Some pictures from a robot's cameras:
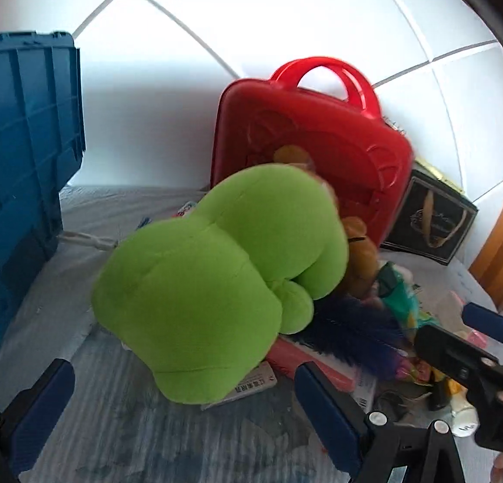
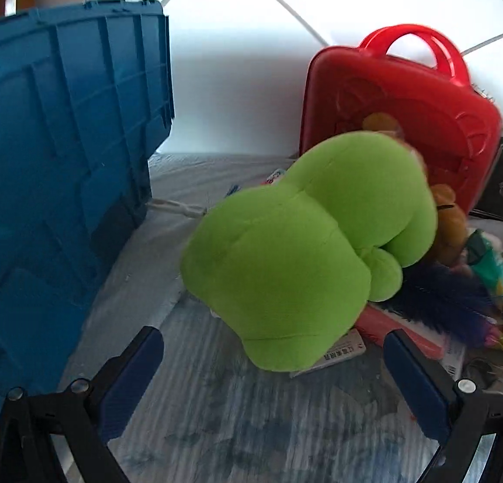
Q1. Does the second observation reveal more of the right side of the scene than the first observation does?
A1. No.

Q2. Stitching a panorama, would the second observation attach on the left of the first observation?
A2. Yes.

